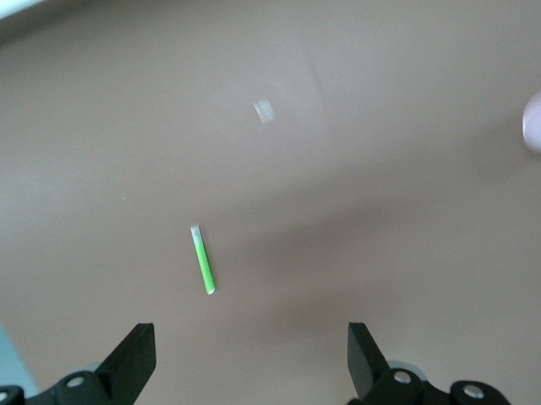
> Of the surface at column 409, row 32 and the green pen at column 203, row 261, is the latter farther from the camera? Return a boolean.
True
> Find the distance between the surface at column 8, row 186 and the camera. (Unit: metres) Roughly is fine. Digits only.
0.62
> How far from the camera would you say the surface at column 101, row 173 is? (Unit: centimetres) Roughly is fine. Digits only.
60
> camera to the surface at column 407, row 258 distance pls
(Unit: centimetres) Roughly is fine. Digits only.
57
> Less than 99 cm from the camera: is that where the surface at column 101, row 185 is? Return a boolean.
True
